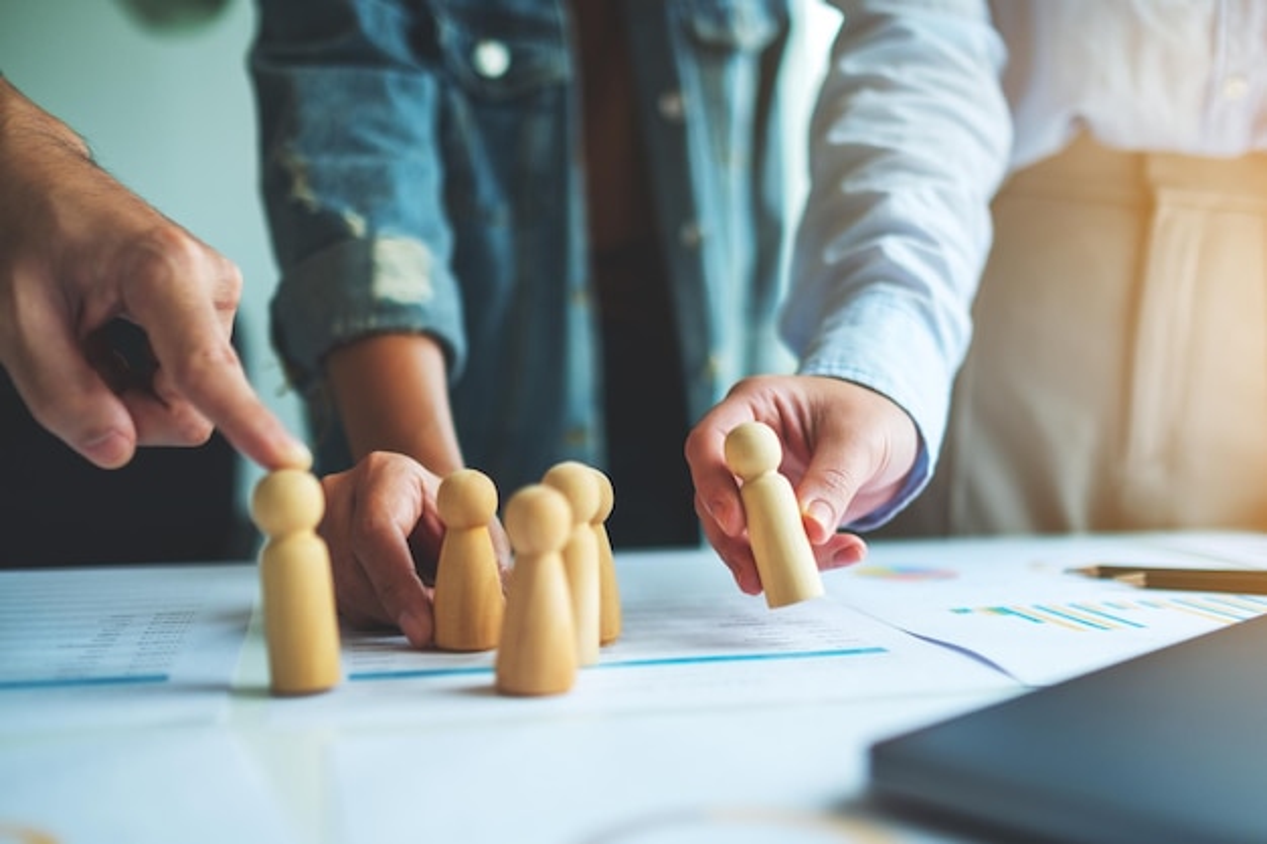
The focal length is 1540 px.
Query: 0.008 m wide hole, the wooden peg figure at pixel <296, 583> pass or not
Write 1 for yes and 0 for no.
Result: 0
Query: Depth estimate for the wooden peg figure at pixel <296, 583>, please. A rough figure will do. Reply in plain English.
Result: Roughly 0.44 m.
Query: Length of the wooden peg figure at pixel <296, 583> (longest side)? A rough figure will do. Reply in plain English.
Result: About 0.06 m.
